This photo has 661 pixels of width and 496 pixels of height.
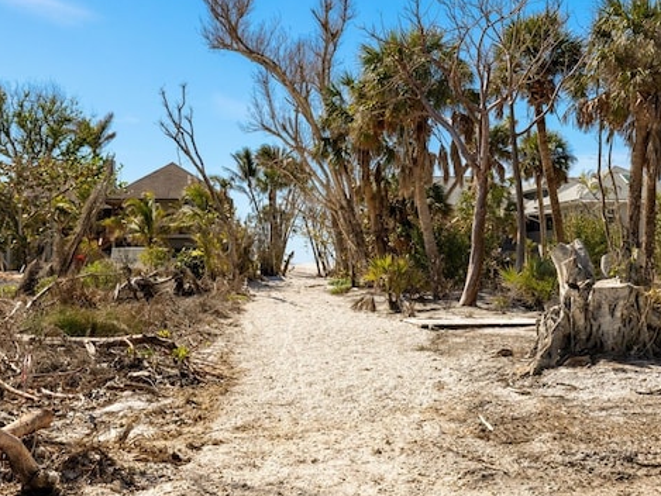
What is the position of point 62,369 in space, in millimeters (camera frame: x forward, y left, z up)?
(8608, 3196, -1455)

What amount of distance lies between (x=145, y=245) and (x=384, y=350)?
73.9ft

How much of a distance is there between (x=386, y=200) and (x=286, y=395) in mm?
20419

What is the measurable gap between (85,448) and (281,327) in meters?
10.9

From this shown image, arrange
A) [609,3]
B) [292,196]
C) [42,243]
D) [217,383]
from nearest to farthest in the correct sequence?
1. [217,383]
2. [609,3]
3. [42,243]
4. [292,196]

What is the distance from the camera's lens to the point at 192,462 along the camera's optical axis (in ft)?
19.0

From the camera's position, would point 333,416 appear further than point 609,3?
No

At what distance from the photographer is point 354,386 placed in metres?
9.21

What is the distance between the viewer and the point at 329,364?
11011mm

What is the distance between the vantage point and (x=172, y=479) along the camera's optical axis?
5291 mm

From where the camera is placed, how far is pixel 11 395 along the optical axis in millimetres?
7408

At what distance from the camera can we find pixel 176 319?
14266 millimetres

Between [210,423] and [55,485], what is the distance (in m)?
2.67

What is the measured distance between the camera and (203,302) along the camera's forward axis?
18187 mm

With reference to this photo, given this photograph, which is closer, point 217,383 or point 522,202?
point 217,383

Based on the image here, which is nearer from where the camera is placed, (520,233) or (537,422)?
(537,422)

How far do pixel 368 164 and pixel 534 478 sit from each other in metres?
22.2

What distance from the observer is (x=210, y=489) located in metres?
5.13

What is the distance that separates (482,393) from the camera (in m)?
8.66

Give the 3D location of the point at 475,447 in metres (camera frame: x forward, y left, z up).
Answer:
(6.34, -1.26, -1.73)

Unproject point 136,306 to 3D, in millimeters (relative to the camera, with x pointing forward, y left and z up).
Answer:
(13713, 3681, -1107)

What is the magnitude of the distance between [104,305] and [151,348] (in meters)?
3.80

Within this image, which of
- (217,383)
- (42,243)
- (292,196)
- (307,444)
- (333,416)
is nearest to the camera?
(307,444)
